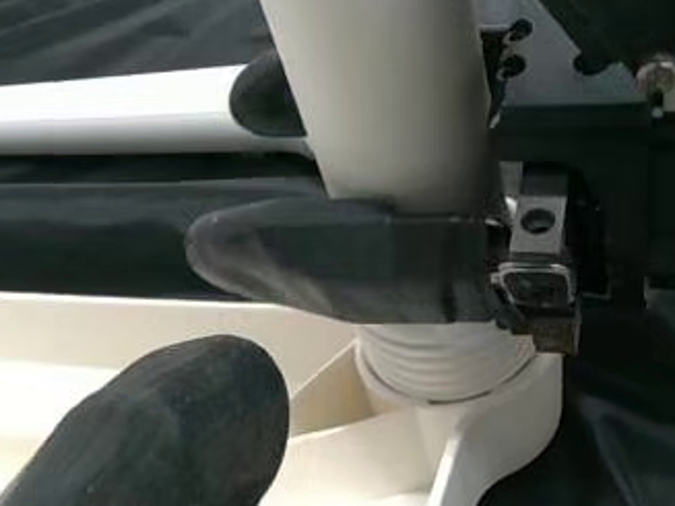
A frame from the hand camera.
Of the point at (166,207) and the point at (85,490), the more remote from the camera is the point at (166,207).
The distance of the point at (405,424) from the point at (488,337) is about 3.8 cm.
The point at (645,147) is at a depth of 13.8 cm.
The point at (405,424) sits 22.6 cm from the camera.
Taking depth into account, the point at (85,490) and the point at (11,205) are 32.2 cm apart.
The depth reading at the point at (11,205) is 36.6 cm.
